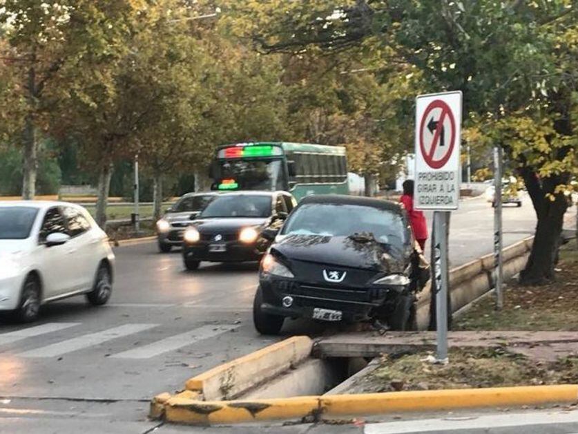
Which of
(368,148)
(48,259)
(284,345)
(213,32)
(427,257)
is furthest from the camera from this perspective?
(368,148)

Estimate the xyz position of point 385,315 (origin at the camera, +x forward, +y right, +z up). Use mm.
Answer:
(10676, 1124, -1144)

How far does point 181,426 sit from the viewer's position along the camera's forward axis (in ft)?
23.2

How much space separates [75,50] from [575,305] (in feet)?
53.1

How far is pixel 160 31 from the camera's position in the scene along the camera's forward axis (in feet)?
100

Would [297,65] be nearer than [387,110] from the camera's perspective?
No

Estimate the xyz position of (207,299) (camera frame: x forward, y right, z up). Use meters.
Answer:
(15.32, -1.35, -1.37)

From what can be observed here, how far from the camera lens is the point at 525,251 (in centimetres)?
2171

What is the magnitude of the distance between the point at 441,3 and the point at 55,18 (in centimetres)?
1744

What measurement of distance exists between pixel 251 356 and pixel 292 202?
13345mm

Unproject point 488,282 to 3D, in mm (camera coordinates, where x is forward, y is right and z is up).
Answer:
(17324, 3775, -1248)

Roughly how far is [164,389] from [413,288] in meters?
3.96

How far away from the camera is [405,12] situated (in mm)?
10421

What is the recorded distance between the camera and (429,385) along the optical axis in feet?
25.8

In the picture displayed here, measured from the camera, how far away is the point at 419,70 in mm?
10992

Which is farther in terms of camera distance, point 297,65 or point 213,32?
point 213,32

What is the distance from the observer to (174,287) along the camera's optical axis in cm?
1719

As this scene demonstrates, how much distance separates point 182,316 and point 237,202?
7379 millimetres

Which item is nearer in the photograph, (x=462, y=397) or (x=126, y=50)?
(x=462, y=397)

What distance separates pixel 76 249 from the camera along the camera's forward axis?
13663mm

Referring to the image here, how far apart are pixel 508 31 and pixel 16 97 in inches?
740

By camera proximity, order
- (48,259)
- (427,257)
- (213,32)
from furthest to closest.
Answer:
(213,32) → (427,257) → (48,259)

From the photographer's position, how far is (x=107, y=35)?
24.9 m
